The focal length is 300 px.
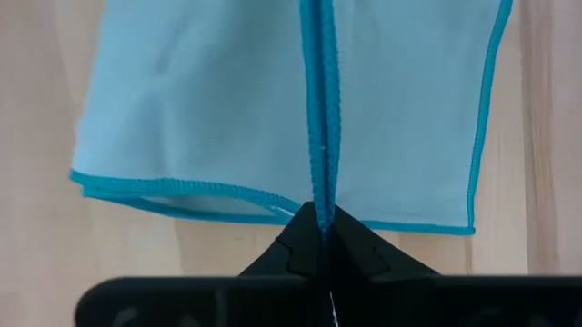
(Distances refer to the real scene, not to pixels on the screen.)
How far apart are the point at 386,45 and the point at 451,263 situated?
0.507 feet

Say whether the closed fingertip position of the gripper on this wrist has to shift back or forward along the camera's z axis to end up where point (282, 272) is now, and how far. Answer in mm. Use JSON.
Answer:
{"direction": "back", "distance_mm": 51}

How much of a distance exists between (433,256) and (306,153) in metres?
0.116

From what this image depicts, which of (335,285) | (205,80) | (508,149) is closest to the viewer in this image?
(335,285)

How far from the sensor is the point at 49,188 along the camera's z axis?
0.167m

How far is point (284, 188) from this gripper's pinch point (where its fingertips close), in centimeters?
7.4

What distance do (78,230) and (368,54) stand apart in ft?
0.665

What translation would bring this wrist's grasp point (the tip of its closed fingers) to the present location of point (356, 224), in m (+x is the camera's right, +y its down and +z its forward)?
(0.008, -0.002, -0.025)

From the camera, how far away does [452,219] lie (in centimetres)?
20.1

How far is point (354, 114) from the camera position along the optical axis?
18.3 centimetres

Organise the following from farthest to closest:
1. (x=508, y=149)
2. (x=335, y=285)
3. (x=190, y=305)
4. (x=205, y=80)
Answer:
(x=508, y=149) > (x=205, y=80) > (x=335, y=285) > (x=190, y=305)

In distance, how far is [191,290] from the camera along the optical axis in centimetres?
3.5

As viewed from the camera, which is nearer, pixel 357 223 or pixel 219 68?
pixel 357 223

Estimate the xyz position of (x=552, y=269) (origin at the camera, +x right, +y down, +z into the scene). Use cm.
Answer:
(19.2, 7.6, 21.6)

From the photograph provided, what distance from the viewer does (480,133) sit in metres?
0.195

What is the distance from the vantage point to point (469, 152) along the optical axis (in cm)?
19.6

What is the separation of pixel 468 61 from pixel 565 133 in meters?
0.090

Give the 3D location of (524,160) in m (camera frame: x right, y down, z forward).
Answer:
(0.160, -0.004, 0.202)

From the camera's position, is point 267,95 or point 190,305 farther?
point 267,95

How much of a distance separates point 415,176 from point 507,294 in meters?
0.167

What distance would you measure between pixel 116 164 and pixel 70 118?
3.6 cm

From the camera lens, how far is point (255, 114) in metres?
0.175

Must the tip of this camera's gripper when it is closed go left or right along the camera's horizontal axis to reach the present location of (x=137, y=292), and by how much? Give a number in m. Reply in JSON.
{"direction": "left", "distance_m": 0.029}

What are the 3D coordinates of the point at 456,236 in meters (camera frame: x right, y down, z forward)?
(0.113, 0.049, 0.203)

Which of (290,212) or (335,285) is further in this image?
(290,212)

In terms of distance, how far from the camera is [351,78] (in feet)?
0.590

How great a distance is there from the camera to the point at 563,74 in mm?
197
